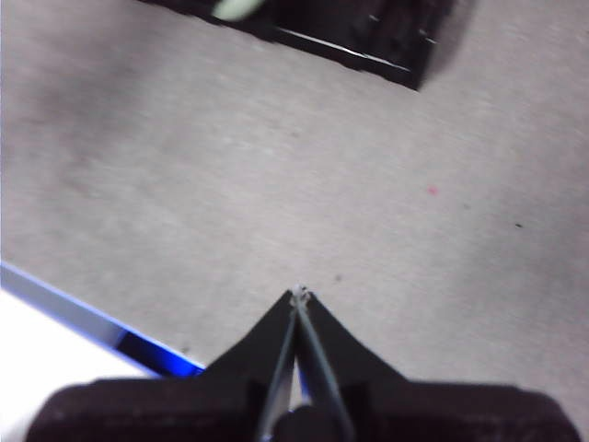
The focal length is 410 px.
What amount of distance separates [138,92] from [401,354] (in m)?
0.406

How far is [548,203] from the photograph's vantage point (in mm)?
418

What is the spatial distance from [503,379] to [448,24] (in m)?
0.386

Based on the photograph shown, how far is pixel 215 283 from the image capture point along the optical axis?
419mm

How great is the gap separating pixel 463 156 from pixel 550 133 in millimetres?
95

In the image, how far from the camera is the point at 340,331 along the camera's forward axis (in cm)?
10.1

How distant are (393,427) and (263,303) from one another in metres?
0.365

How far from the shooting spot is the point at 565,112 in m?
0.443

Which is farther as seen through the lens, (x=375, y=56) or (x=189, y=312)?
(x=375, y=56)

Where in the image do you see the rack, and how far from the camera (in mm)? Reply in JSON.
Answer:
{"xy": [368, 38], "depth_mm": 462}

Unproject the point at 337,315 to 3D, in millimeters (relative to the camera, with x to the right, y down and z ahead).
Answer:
(34, 93, 403)

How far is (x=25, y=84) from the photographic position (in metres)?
0.499

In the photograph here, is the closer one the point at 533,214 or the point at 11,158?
the point at 533,214

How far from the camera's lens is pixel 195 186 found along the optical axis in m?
0.449

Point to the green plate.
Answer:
(234, 9)

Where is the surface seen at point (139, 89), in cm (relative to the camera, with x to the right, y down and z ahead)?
(-18.9, -15.2, 48.6)

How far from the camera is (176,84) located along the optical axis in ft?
1.592

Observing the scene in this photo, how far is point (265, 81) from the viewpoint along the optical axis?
0.480m

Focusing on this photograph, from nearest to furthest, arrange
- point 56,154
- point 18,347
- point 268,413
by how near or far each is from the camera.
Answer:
point 268,413 → point 18,347 → point 56,154
